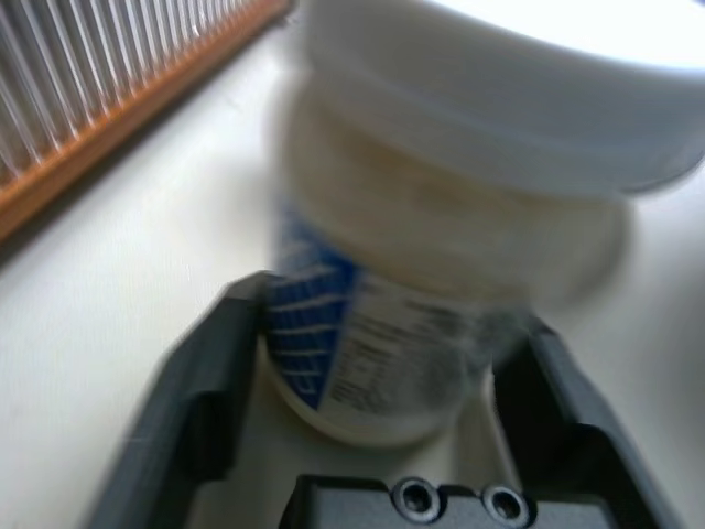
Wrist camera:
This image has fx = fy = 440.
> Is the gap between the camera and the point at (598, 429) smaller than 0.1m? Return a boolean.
true
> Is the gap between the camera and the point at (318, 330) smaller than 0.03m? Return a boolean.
false
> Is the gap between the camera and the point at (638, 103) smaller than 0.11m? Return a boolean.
true
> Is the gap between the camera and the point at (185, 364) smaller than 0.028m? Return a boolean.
false
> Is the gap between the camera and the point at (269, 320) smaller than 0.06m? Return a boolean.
false
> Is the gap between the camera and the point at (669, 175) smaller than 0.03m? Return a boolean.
false
